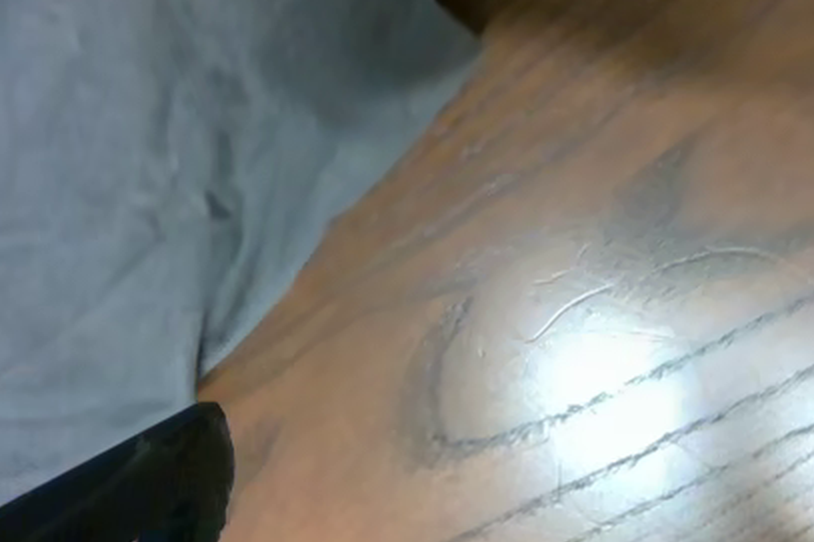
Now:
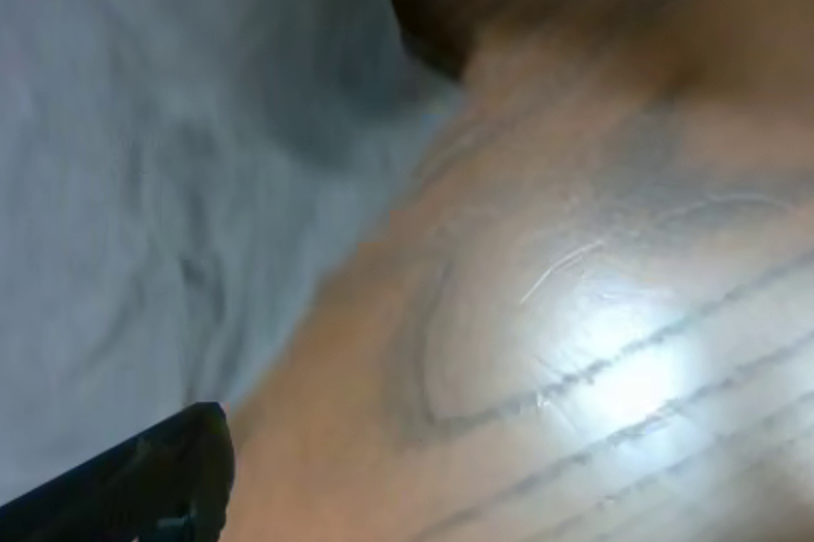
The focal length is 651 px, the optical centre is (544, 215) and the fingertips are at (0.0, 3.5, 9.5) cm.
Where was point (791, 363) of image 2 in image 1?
[778, 401]
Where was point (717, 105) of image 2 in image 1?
[719, 168]
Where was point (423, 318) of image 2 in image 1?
[441, 347]
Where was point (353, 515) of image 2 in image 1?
[362, 530]
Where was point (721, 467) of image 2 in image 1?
[712, 497]
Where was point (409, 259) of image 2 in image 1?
[431, 292]
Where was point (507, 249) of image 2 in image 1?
[522, 286]
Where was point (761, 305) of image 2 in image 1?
[751, 347]
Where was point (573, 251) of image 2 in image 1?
[584, 291]
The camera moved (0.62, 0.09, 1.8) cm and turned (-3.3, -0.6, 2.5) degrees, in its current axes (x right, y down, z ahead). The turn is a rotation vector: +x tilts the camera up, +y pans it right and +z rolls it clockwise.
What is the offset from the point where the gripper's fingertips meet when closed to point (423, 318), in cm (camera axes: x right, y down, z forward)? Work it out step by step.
In image 1: (441, 347)
Lens distortion: small
Corrected for the turn = (441, 347) rotated by (3.3, 0.6, -2.5) degrees = (454, 312)
Parallax in x = 454 - 423 = 31 px
Pixels from centre = 454 - 544 = -90 px
Depth = (focal length · move right - pixels from centre · move ahead) / parallax = (651 · 0.62 - (-90) · 1.8) / 31 = (403.62 - (-162)) / 31 = 565.62 / 31 = 18.2 cm
Right of the camera = (x - centre x) · depth / focal length = (423 - 544) · 18.2 / 651 = -3.4 cm
Down from the camera = (y - centre y) · depth / focal length = (318 - 215) · 18.2 / 651 = 2.9 cm
Offset = (right, down, depth) - fingertips = (-3.4, 2.9, 18.2) - (0.0, 3.5, 9.5) = (-3.4, -0.6, 8.7) cm
If I closed now, would that point be between the fingertips? no
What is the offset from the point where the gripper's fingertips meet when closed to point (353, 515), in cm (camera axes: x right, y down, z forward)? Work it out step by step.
In image 1: (362, 530)
Lens distortion: small
Corrected for the turn = (362, 530) rotated by (3.3, 0.6, -2.5) degrees = (387, 491)
Parallax in x = 387 - 353 = 34 px
Pixels from centre = 387 - 544 = -157 px
Depth = (focal length · move right - pixels from centre · move ahead) / parallax = (651 · 0.62 - (-157) · 1.8) / 34 = (403.62 - (-282.6)) / 34 = 686.22 / 34 = 20.2 cm
Right of the camera = (x - centre x) · depth / focal length = (353 - 544) · 20.2 / 651 = -5.9 cm
Down from the camera = (y - centre y) · depth / focal length = (515 - 215) · 20.2 / 651 = 9.3 cm
Offset = (right, down, depth) - fingertips = (-5.9, 9.3, 20.2) - (0.0, 3.5, 9.5) = (-5.9, 5.8, 10.7) cm
If I closed now, would that point be between the fingertips? no
